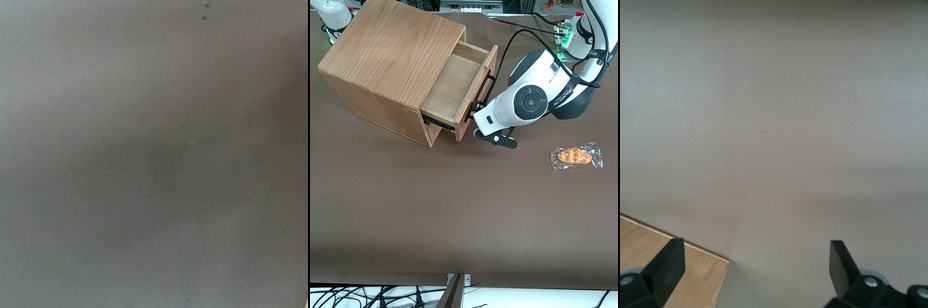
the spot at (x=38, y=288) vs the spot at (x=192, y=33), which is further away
The spot at (x=38, y=288) is the more distant one.
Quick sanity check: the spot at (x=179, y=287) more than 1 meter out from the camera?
no
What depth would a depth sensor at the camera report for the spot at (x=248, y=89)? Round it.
Its depth is about 0.35 meters.
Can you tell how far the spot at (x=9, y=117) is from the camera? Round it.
0.34 meters or so.
